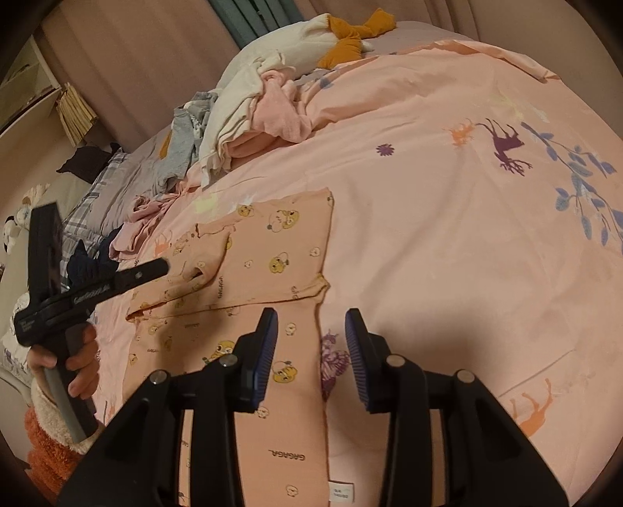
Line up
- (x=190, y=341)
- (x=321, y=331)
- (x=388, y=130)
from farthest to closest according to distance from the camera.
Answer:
(x=388, y=130), (x=190, y=341), (x=321, y=331)

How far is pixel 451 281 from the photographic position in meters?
0.18

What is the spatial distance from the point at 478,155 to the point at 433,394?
293mm

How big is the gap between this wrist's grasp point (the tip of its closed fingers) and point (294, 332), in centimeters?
9.4

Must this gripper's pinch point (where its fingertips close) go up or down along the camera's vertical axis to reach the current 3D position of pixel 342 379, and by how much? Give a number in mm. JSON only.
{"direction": "down", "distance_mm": 64}

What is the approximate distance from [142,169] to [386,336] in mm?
1127

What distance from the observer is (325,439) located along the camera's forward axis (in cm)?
14.7

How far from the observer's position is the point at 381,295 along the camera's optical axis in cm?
20.2

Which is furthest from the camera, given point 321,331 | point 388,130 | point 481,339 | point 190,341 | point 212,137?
point 212,137

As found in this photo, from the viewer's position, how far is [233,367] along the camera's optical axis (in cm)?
7.4

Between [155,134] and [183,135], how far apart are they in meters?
0.86

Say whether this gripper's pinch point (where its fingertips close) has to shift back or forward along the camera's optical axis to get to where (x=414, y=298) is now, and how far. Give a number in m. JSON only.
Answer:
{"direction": "forward", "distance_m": 0.058}

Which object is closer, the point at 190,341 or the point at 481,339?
the point at 481,339

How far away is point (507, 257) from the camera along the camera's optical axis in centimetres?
16.2

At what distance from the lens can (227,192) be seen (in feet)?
1.41

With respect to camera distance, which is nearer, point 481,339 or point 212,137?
point 481,339

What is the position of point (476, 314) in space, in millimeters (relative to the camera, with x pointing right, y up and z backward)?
(132, -48, -156)

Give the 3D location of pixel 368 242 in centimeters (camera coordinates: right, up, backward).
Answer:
(5.7, 1.3, -24.0)

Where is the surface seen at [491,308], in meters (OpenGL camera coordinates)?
(0.146, -0.043, -0.151)

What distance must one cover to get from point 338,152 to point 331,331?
0.27 meters

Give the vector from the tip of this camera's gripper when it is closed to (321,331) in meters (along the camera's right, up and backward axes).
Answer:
(0.007, -0.032, -0.077)

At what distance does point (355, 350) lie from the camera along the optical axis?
0.305 feet

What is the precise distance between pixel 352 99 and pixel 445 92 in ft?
0.61

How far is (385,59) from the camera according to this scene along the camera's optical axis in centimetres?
37.7

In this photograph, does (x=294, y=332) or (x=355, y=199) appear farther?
(x=355, y=199)

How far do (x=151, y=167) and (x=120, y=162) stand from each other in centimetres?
43.1

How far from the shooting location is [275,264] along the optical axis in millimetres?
274
